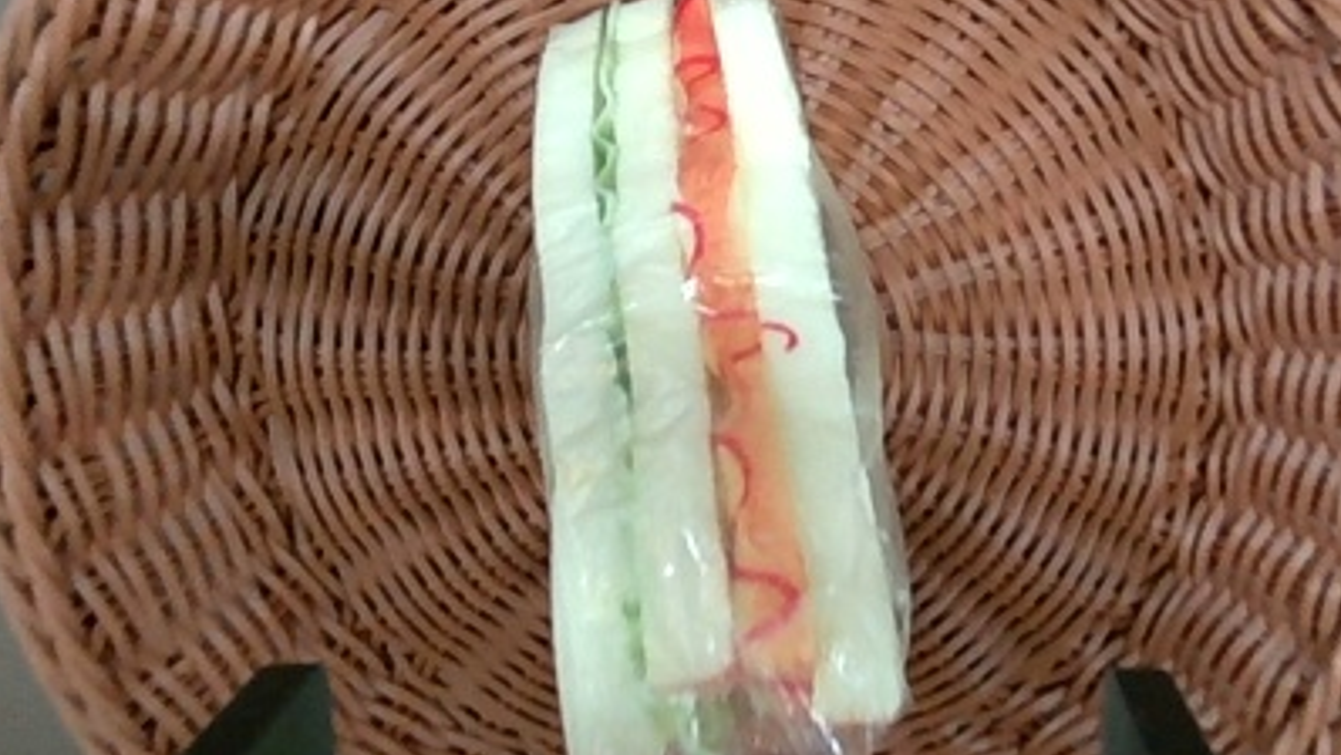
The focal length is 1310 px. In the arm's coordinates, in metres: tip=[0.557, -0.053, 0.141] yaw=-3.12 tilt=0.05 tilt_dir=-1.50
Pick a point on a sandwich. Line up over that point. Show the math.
Sandwich: at (705, 460)
Spot straight below the gripper: (737, 631)
Gap right in the image: about -0.006 m
Gap up in the image: about 0.020 m
Image right, in the arm's axes = (cos(yaw), sin(yaw)) = (cos(-3.12), sin(-3.12)) = (-1.000, -0.022)
Image up, in the arm's axes = (-sin(yaw), cos(yaw)) = (0.022, -1.000)
Move = gap right * image right + gap up * image up = -0.006 * (-1.000, -0.022) + 0.020 * (0.022, -1.000) = (0.006, -0.020) m
New position = tip + move = (0.557, -0.053) + (0.006, -0.020) = (0.563, -0.073) m
Length of the move = sqrt(0.006^2 + (-0.020)^2) = 0.021 m
Lined up already (within 0.02 m)? 0.021 >= 0.02, so no
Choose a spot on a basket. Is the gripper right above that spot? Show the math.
Basket: at (1154, 18)
Spot straight below the gripper: (737, 631)
Gap right in the image: about 0.083 m
Gap up in the image: about 0.090 m
Image right, in the arm's axes = (cos(yaw), sin(yaw)) = (cos(-3.12), sin(-3.12)) = (-1.000, -0.022)
Image up, in the arm's axes = (-sin(yaw), cos(yaw)) = (0.022, -1.000)
Move = gap right * image right + gap up * image up = 0.083 * (-1.000, -0.022) + 0.090 * (0.022, -1.000) = (-0.081, -0.092) m
New position = tip + move = (0.557, -0.053) + (-0.081, -0.092) = (0.476, -0.145) m
Length of the move = sqrt((-0.081)^2 + (-0.092)^2) = 0.123 m
Lined up (within 0.02 m)? 0.123 >= 0.02, so no
